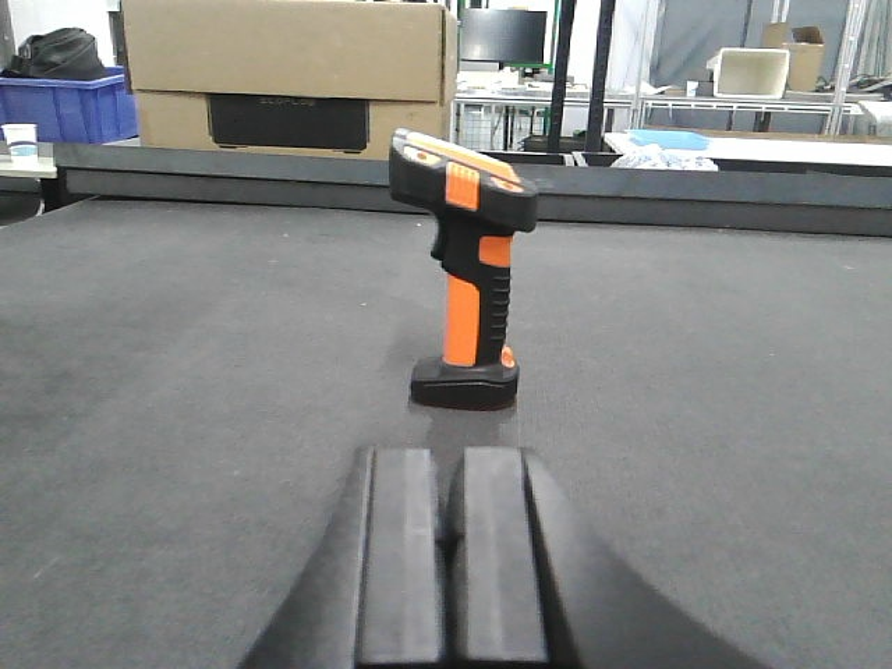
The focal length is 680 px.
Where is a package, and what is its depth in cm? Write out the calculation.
Location: (308, 77)
Endpoints: (132, 71), (455, 83)
Span in the image = √((455 − 132)² + (83 − 71)²) = 323 px
Actual span ≈ 49.6 cm
Depth = focal length × actual span / span in the image = 680 × 49.6 / 323 = 104.4 cm
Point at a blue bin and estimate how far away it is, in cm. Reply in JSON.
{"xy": [88, 112], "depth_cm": 185.9}
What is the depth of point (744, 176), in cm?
99.1
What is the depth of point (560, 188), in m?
1.047
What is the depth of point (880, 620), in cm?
30.4
